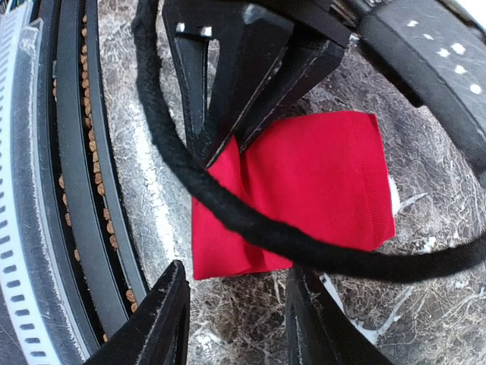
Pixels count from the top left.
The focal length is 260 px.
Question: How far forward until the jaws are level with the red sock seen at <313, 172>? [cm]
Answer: To be level with the red sock seen at <313, 172>, the gripper must still advance 6.4 cm.

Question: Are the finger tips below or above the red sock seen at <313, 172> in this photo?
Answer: The finger tips appear below the red sock seen at <313, 172> in the photo.

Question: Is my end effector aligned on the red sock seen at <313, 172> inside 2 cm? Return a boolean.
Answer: false

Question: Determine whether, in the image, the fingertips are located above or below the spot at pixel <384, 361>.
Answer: The fingertips appear above the spot at pixel <384, 361> in the image.

